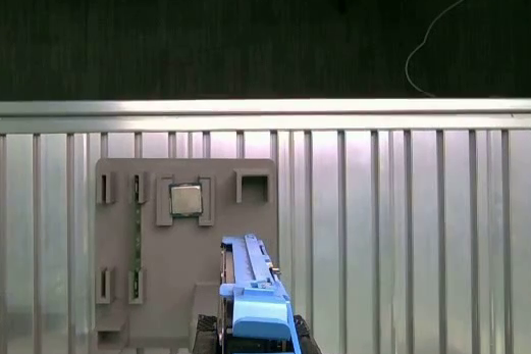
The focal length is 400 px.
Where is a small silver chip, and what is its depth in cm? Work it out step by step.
Position in the image: (186, 203)
Edges: (170, 200), (201, 200)
Apparent span = 201 - 170 = 31 px
Physical span ≈ 3.4 cm
Depth = focal length · physical span / apparent span = 400 · 3.4 / 31 = 43.9 cm
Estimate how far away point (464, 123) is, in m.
0.479
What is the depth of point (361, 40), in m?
1.310
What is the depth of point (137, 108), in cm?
47.0
